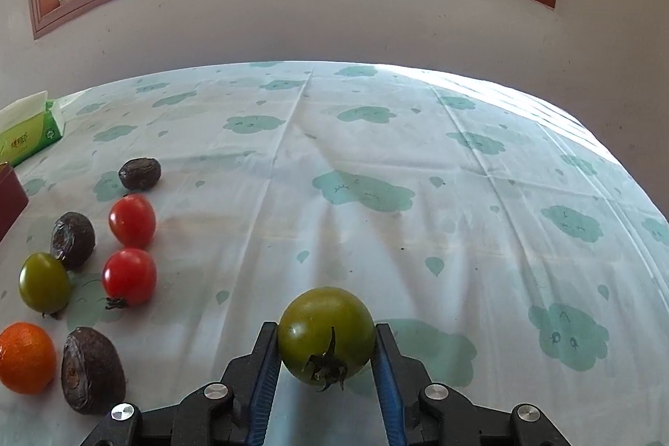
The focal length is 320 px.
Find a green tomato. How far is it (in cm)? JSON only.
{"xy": [327, 329], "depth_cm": 9.9}
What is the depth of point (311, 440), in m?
0.109
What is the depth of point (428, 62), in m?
0.631
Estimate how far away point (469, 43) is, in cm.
57.8
